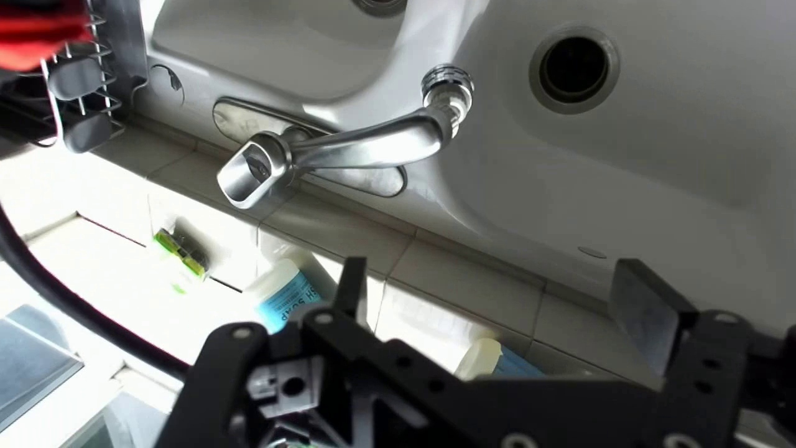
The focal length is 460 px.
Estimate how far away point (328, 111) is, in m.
0.474
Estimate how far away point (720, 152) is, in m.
0.566
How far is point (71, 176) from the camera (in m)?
0.594
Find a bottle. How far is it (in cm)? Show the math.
Location: (280, 291)
Opposite edges: (257, 311), (305, 276)
Size in pixels = √((305 - 257)² + (311 - 276)²) = 59 px
Actual size ≈ 5.9 cm
Depth = focal length × actual size / size in pixels = 460 × 5.9 / 59 = 46.0 cm
